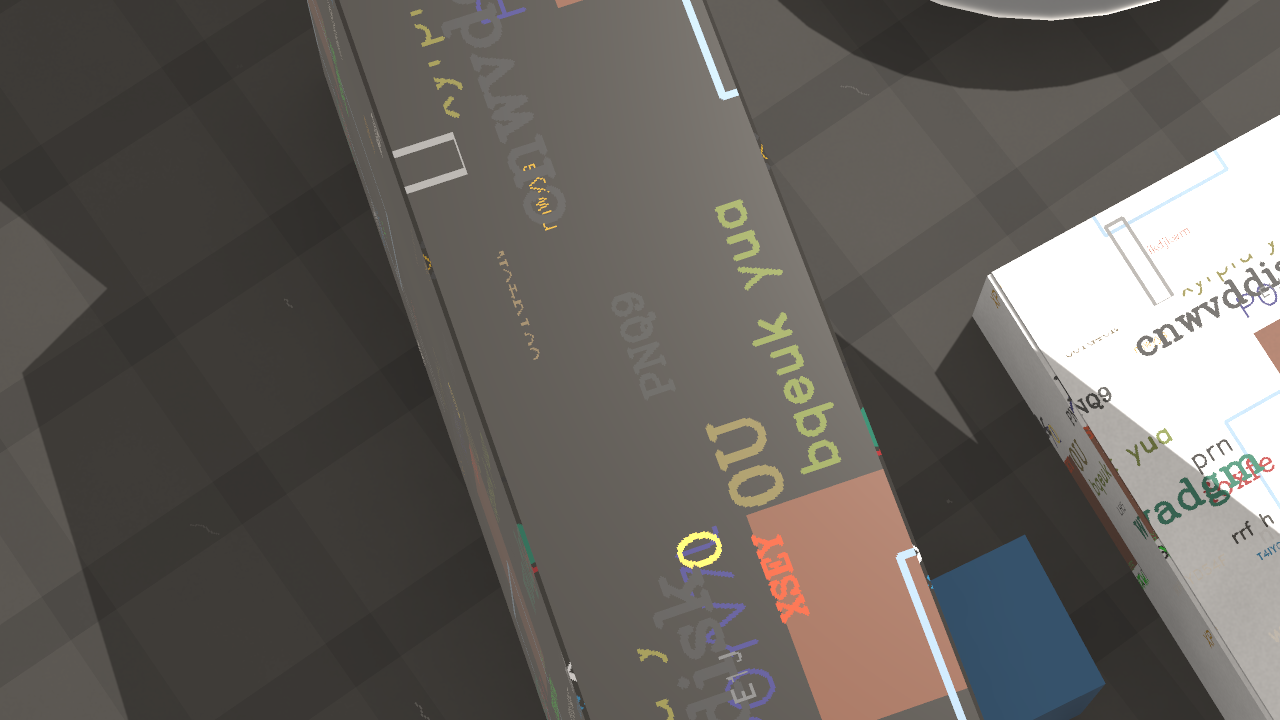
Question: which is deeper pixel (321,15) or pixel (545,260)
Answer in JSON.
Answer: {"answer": "pixel (321,15)"}

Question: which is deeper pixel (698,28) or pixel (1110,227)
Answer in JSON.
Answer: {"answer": "pixel (1110,227)"}

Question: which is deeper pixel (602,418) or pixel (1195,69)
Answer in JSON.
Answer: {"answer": "pixel (1195,69)"}

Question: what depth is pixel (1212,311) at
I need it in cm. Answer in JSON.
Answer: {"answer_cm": 66}

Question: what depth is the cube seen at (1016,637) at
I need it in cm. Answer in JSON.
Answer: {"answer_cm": 63}

